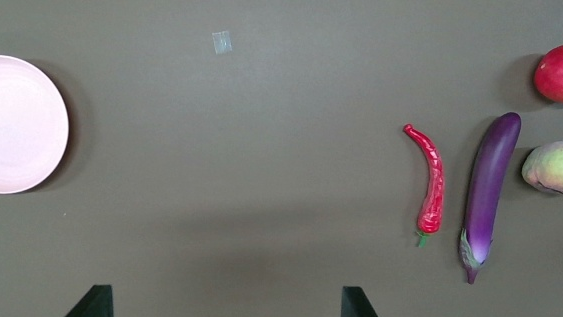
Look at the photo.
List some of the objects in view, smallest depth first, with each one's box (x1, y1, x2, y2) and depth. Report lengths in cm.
- purple eggplant: [460, 112, 521, 284], 52.2 cm
- red chili pepper: [403, 124, 445, 247], 54.4 cm
- clear tape piece: [212, 31, 232, 55], 55.9 cm

